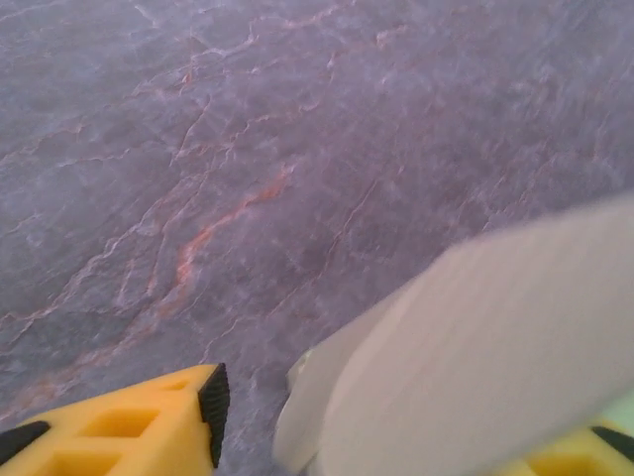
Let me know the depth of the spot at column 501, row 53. In camera coordinates, the spot at column 501, row 53 has a depth of 31.1 centimeters.
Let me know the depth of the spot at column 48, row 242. In camera coordinates, the spot at column 48, row 242 has a depth of 17.9 centimeters.
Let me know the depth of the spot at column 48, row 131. In camera coordinates, the spot at column 48, row 131 has a depth of 20.1 centimeters.
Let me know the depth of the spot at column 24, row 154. In camera coordinates, the spot at column 24, row 154 has a depth of 19.3 centimeters.
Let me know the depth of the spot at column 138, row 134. In camera coordinates, the spot at column 138, row 134 has a depth of 21.2 centimeters.
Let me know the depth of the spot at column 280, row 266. In camera coordinates, the spot at column 280, row 266 has a depth of 20.0 centimeters.
